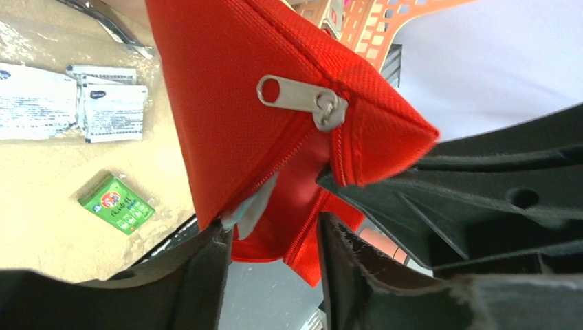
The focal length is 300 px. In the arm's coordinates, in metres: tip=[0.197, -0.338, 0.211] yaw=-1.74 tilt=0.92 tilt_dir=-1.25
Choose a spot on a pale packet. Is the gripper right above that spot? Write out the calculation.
Pale packet: at (251, 210)
Going straight down, the gripper lands at: (123, 135)
Offset right in the image ≈ -0.016 m (measured parallel to the ground, though from here the point appears right of the landing spot)
Offset up in the image ≈ 0.011 m (measured parallel to the ground, though from here the point appears below the landing spot)
Image right, in the arm's axes = (cos(yaw), sin(yaw)) = (cos(-1.74), sin(-1.74)) = (-0.168, -0.986)
Image up, in the arm's axes = (-sin(yaw), cos(yaw)) = (0.986, -0.168)
Move = offset right × image right + offset up × image up = -0.016 × (-0.168, -0.986) + 0.011 × (0.986, -0.168) = (0.014, 0.014) m
Goal = tip + move = (0.197, -0.338) + (0.014, 0.014) = (0.211, -0.324) m
Distance to move = √(0.014² + 0.014²) = 0.01980 m
Lined up (within 0.02 m)? 0.01980 < 0.02, so yes
